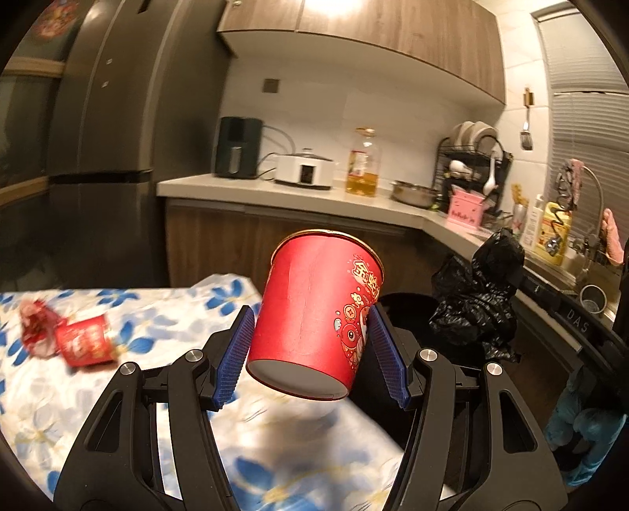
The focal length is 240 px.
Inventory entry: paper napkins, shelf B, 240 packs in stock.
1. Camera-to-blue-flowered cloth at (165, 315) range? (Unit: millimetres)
341
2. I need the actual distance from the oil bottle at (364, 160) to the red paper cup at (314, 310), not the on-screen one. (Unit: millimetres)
1071
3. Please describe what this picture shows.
A gripper holds up a cup in a kitchen, with a flowered cloth below it and a counter with appliances, a bottle and a dish rack behind.
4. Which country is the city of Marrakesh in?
Morocco
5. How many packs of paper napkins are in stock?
240 packs
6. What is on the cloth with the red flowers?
The flowers are blue, not red; crumpled red items lie on it.
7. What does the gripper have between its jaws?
It is holding a red paper cup with a cartoon design on its side.
